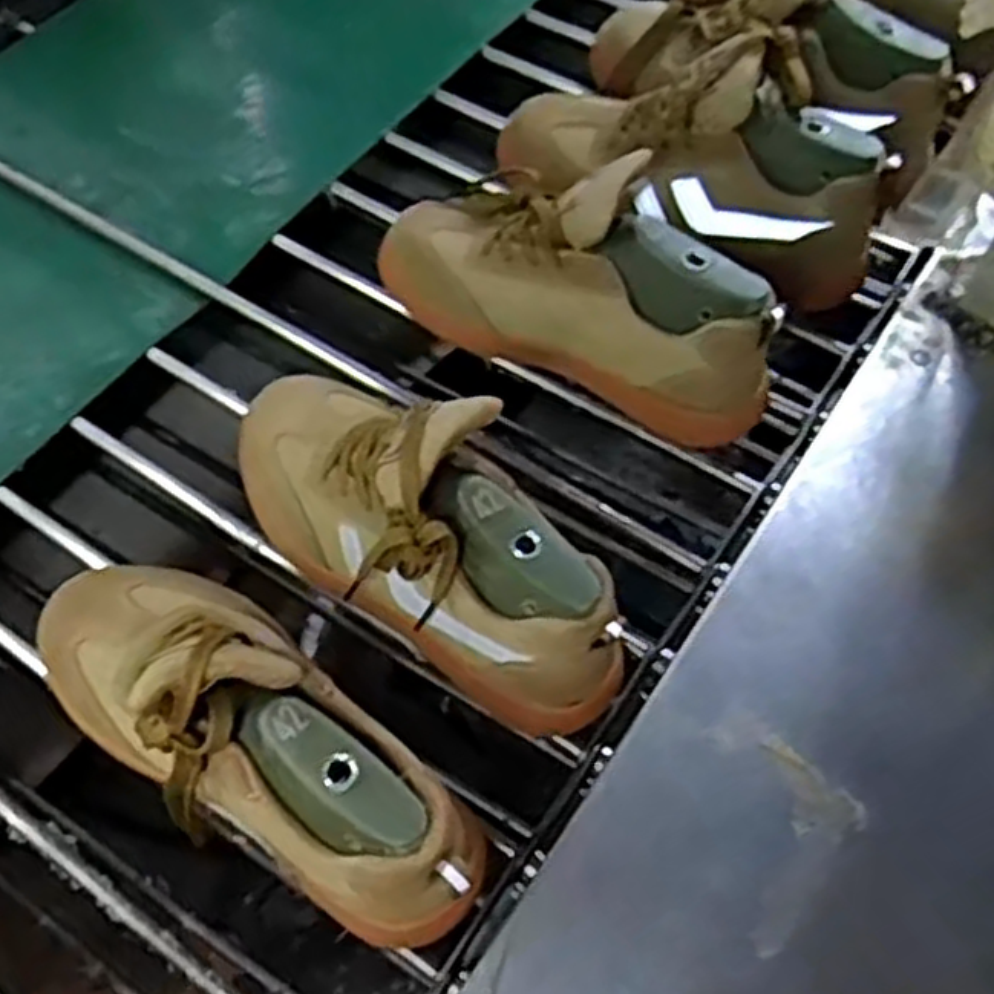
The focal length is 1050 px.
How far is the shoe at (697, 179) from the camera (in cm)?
73.7
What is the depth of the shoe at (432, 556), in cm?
58.5
